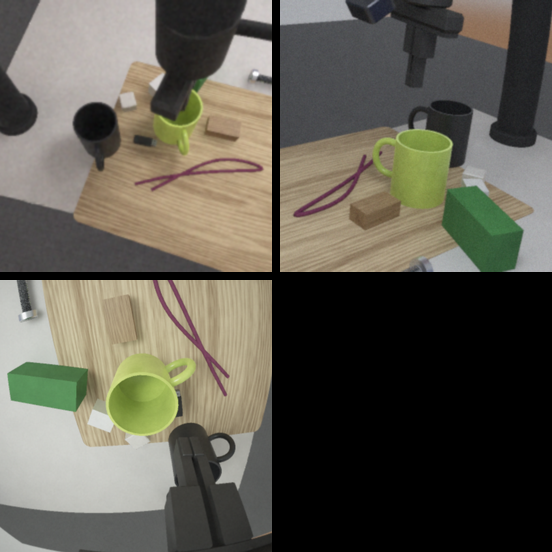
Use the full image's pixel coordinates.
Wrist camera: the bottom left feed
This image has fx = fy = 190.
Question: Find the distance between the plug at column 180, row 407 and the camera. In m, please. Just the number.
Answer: 0.287

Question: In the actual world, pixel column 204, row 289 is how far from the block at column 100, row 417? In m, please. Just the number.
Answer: 0.240

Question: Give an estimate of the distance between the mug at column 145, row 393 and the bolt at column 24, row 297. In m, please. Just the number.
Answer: 0.238

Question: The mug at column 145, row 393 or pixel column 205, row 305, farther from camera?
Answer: mug at column 145, row 393

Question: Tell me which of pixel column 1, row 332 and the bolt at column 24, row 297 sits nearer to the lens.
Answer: bolt at column 24, row 297

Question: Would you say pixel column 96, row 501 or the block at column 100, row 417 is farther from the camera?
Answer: pixel column 96, row 501

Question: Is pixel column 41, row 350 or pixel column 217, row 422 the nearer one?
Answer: pixel column 41, row 350

